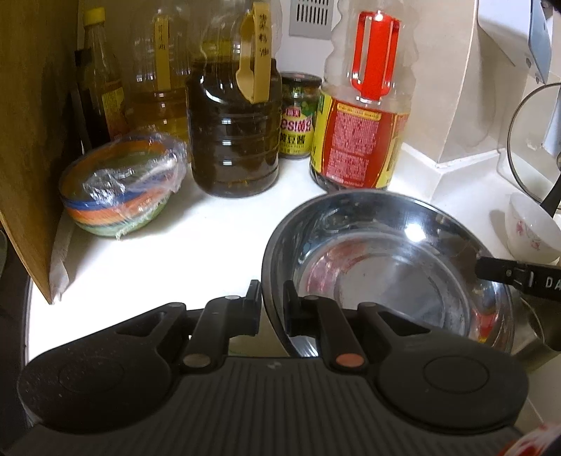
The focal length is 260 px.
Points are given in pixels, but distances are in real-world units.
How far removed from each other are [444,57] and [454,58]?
0.015 meters

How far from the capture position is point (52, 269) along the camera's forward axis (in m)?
0.184

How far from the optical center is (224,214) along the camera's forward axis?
29.1 cm

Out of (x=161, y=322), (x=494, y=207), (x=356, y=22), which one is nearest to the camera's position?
(x=161, y=322)

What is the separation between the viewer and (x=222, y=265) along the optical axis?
236mm

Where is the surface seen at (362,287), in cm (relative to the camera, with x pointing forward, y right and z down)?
(19.5, 7.2, 5.4)

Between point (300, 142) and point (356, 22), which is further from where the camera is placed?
point (300, 142)

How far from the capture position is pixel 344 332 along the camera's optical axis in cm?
7.3

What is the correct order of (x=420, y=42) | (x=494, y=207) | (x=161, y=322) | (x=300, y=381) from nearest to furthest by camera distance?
(x=300, y=381) → (x=161, y=322) → (x=420, y=42) → (x=494, y=207)

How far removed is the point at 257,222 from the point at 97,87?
29.0 centimetres

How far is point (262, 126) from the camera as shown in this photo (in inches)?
10.79

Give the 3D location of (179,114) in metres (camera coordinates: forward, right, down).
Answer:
(0.321, -0.128, -0.146)

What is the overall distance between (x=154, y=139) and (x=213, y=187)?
92 millimetres

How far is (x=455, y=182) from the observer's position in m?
0.334

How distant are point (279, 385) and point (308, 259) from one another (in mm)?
157

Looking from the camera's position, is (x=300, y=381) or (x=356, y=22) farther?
(x=356, y=22)

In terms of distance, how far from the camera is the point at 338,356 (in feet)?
0.198

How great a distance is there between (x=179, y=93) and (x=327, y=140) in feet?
0.666

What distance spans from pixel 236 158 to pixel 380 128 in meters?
0.162

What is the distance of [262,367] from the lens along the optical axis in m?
0.057

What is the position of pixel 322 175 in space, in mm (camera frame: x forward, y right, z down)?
(322, 62, -57)

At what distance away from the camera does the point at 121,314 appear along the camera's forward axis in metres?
0.186

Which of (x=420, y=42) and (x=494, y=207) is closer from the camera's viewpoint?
(x=420, y=42)
